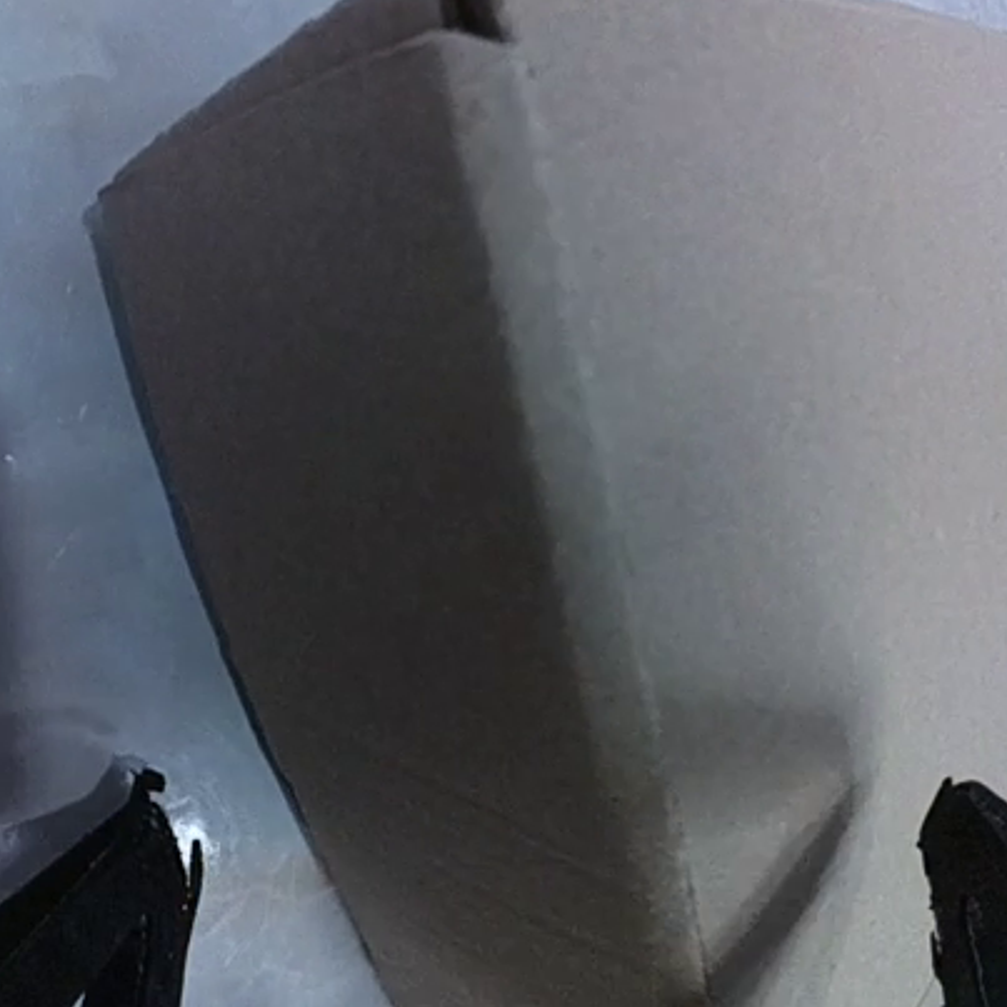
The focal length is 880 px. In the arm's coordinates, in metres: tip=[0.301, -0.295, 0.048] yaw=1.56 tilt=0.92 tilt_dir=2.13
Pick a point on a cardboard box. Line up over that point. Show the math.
Cardboard box: pixel (603, 313)
Where the gripper would land: (553, 851)
Error right in the image ≈ -0.021 m, ignoring height (the point only appears right of the landing spot because of the viewpoint)
Error up in the image ≈ 0.058 m
Image right, in the arm's axes = (cos(yaw), sin(yaw)) = (cos(1.56), sin(1.56)) = (0.011, 1.000)
Image up, in the arm's axes = (-sin(yaw), cos(yaw)) = (-1.000, 0.011)
Move = error right · image right + error up · image up = -0.021 · (0.011, 1.000) + 0.058 · (-1.000, 0.011) = (-0.058, -0.020) m
Goal = tip + move = (0.301, -0.295) + (-0.058, -0.020) = (0.243, -0.315) m
Distance to move = √((-0.058)² + (-0.020)²) = 0.061 m
Lined up before moving (within 0.02 m)? 0.061 ≥ 0.02, so no
